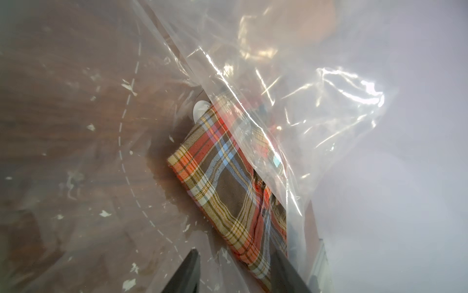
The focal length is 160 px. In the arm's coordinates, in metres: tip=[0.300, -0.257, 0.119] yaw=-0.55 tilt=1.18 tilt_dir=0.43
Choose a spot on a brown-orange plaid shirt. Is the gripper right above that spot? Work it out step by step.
Brown-orange plaid shirt: at (231, 194)
Going straight down, the gripper lands at: (150, 237)
Gap right in the picture ~ 0.087 m
Gap up in the picture ~ 0.043 m
Picture right, in the arm's axes = (cos(yaw), sin(yaw)) = (cos(-0.55), sin(-0.55)) = (0.853, -0.523)
Picture up, in the arm's axes = (-sin(yaw), cos(yaw)) = (0.523, 0.853)
Move = gap right * picture right + gap up * picture up = 0.087 * (0.853, -0.523) + 0.043 * (0.523, 0.853) = (0.097, -0.009) m
Target = tip + move = (0.300, -0.257) + (0.097, -0.009) = (0.397, -0.266) m
Length of the move = sqrt(0.097**2 + (-0.009)**2) = 0.097 m
Lined up (within 0.02 m)? 0.097 >= 0.02, so no
